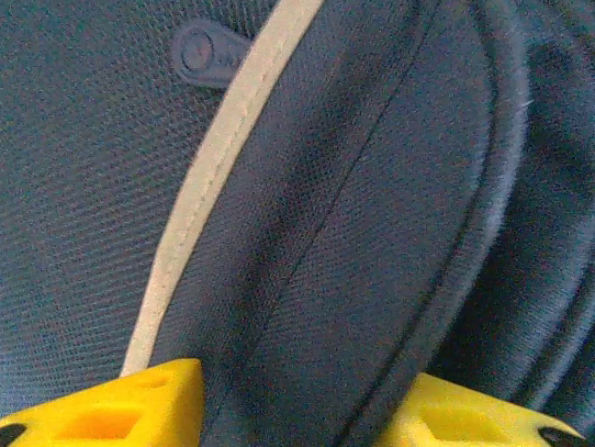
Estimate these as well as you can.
- d(the surface at (470, 410), the surface at (450, 275)): 0.024 m
- straight-line distance the surface at (507, 174) to the surface at (425, 157): 0.012 m
- estimated depth of the surface at (425, 157): 0.069 m
- distance from camera to the surface at (450, 275): 0.066 m
